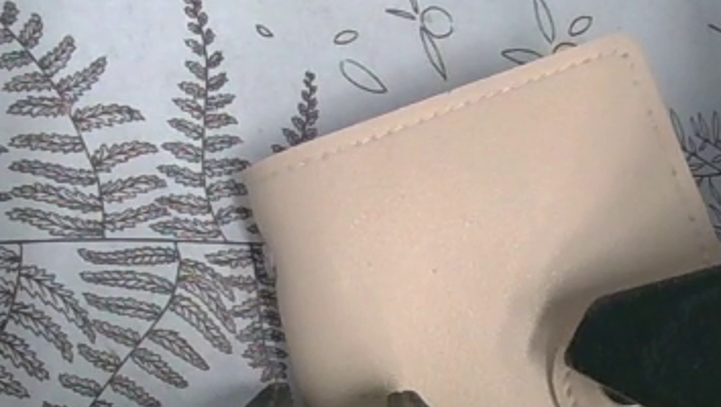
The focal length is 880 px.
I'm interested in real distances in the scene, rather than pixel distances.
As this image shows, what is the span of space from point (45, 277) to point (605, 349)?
0.298 ft

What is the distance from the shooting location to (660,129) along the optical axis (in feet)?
0.541

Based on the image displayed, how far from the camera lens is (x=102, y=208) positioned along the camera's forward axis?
147 mm

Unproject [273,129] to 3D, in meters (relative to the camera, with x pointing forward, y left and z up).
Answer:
(0.161, 0.016, 0.013)

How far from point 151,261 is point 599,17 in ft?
0.361

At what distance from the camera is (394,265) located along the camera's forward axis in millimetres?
150

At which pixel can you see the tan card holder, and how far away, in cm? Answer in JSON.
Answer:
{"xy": [463, 230], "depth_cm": 15.4}

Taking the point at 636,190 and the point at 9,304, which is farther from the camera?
the point at 636,190

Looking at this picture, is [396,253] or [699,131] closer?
[396,253]

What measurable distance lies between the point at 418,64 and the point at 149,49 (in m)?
0.052

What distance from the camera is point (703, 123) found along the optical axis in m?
0.199

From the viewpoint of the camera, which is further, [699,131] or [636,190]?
[699,131]

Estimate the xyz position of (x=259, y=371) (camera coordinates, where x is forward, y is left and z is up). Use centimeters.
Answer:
(15.0, 1.8, -2.9)

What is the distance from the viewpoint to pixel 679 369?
0.133 m

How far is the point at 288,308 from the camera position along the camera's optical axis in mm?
150

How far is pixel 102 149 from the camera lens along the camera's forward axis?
0.489ft

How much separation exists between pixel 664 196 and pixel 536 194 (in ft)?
0.082

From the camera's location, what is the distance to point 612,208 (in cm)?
16.0
